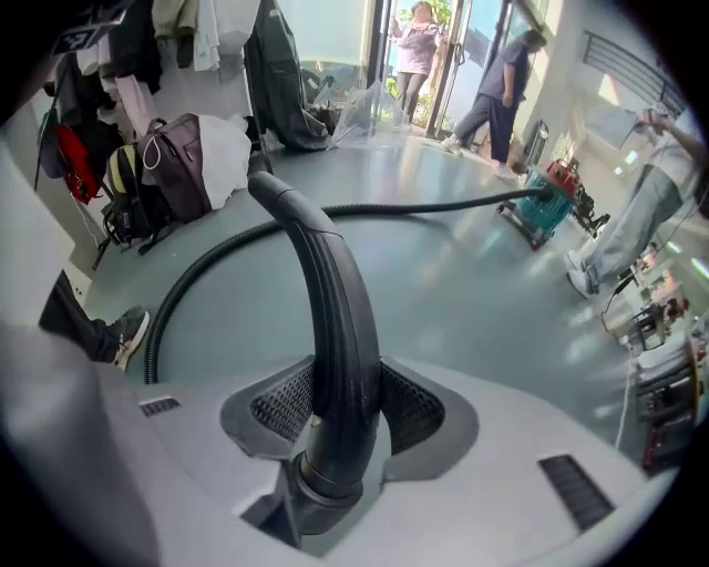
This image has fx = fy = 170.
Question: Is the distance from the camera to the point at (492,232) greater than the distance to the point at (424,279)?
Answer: Yes

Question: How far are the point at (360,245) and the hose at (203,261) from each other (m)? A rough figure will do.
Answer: 0.46 meters

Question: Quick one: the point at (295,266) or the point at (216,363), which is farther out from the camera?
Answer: That's the point at (295,266).

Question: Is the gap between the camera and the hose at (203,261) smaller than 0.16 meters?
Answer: No

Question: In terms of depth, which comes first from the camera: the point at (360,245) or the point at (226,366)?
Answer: I'd say the point at (226,366).

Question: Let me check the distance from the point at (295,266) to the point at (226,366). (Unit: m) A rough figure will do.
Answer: Close to 0.29 meters.

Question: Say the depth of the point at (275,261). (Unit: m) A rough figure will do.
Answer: The point at (275,261) sits about 0.43 meters away.

